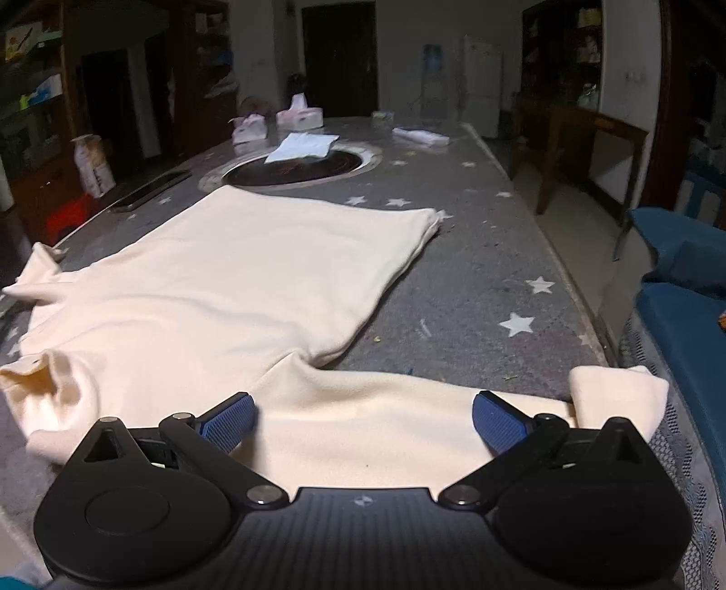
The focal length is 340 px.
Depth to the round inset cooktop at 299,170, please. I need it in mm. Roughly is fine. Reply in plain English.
Depth: 498 mm.
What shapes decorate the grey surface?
It is decorated with scattered pale stars.
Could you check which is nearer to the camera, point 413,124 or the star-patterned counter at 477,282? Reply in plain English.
The star-patterned counter at 477,282 is closer.
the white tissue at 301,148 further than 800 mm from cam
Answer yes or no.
No
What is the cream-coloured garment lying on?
It is spread out on a long grey table in a dim room.
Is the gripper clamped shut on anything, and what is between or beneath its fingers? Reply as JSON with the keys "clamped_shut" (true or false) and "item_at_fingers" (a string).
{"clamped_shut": false, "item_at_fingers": "cream-coloured garment"}
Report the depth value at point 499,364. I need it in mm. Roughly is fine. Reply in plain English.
Point 499,364 sits about 178 mm away.
